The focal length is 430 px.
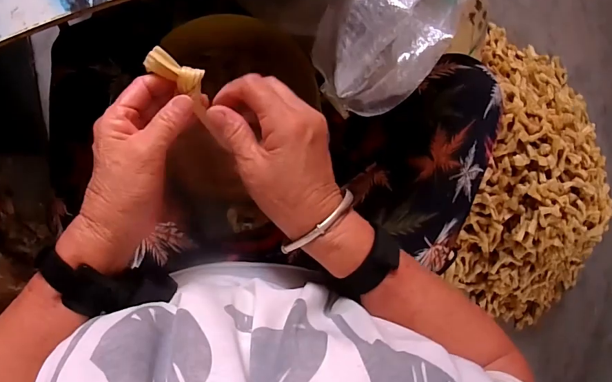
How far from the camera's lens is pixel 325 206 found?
1.004 feet

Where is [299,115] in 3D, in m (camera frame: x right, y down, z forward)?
(-0.004, -0.053, 0.301)

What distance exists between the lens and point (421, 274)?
0.32m

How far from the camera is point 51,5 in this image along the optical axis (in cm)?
27.5

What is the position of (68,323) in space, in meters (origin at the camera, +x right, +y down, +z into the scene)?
(-0.161, 0.094, 0.252)

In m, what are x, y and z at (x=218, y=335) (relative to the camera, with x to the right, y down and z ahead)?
(-0.049, 0.085, 0.237)

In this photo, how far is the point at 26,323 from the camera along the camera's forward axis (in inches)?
9.52

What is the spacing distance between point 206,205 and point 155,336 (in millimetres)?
284

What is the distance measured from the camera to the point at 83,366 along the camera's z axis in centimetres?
20.2

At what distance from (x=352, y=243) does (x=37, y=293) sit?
23.2cm

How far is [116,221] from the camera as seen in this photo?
0.879 feet

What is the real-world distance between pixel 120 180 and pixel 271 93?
0.12m

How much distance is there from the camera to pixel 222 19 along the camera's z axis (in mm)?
598

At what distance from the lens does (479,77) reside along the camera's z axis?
46.1cm

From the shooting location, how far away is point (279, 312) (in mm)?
282
